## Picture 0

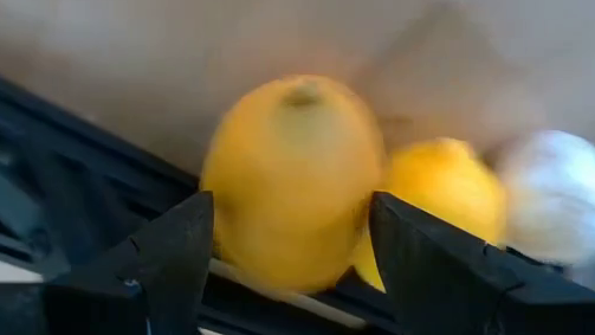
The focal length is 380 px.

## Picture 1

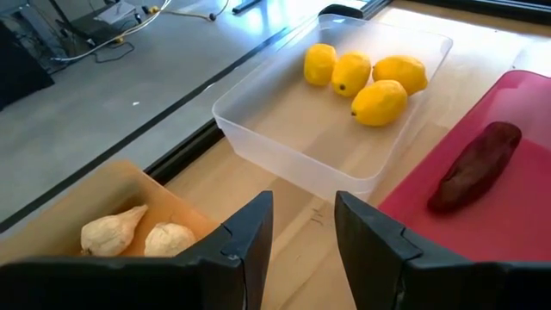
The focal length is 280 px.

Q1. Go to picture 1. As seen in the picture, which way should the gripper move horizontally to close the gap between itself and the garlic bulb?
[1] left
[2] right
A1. [1] left

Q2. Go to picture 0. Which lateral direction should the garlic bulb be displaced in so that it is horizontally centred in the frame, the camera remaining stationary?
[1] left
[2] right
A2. [1] left

